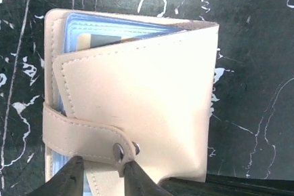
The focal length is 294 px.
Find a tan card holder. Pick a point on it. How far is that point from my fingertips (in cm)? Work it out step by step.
Where the fingertips would meet: at (102, 164), depth: about 14.9 cm
Tan card holder: at (144, 79), depth: about 12.9 cm
Ahead = object depth - fingertip depth = 12.9 - 14.9 = -2.0 cm
Right of the fingertips: about 1.9 cm
Down from the fingertips: about -4.0 cm
Total distance = sqrt(ahead^2 + right^2 + down^2) = sqrt((-2.0)^2 + 1.9^2 + (-4.0)^2) = 4.9 cm
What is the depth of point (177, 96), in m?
0.135
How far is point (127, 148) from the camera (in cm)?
14.0
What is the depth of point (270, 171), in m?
0.192
